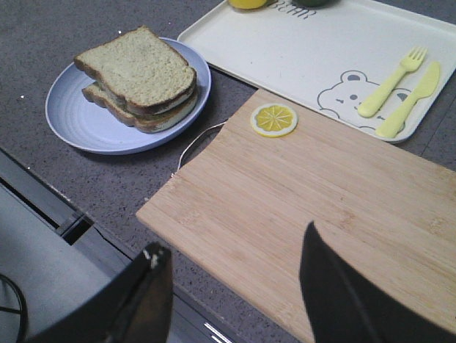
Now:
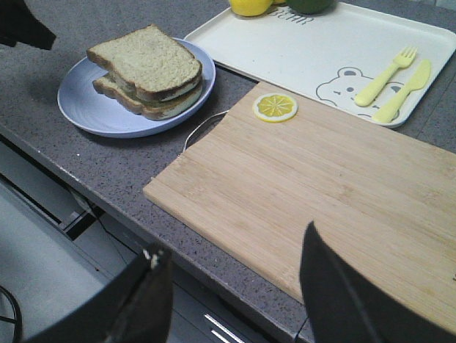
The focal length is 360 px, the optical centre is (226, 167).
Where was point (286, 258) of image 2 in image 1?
[283, 294]
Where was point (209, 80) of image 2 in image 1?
[204, 87]
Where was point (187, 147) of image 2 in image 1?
[181, 165]
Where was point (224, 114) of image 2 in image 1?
[220, 126]
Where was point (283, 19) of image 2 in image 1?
[283, 12]
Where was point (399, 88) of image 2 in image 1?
[405, 96]
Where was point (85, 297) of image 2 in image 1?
[88, 286]
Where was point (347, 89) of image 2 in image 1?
[351, 97]
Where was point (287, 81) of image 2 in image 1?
[287, 86]
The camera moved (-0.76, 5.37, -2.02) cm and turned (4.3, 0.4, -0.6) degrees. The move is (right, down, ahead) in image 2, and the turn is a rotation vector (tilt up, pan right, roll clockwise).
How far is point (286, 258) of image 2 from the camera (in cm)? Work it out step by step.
In image 1: (283, 294)
Lens distortion: small
Corrected for the turn = (283, 294) rotated by (-4.3, -0.4, 0.6) degrees = (281, 326)
Parallax in y = 326 - 258 = 68 px
Pixels from centre = 326 - 167 = 159 px
Depth = (focal length * move down - pixels from centre * move ahead) / parallax = (360 * 5.37 - 159 * (-2.02)) / 68 = (1933.2 - (-321.18)) / 68 = 2254.38 / 68 = 33.2 cm
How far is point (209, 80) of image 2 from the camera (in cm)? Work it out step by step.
In image 1: (204, 87)
Lens distortion: small
Corrected for the turn = (204, 87) rotated by (-4.3, -0.4, 0.6) degrees = (202, 115)
Parallax in y = 115 - 80 = 35 px
Pixels from centre = 115 - 167 = -52 px
Depth = (focal length * move down - pixels from centre * move ahead) / parallax = (360 * 5.37 - (-52) * (-2.02)) / 35 = (1933.2 - 105.04) / 35 = 1828.16 / 35 = 52.2 cm
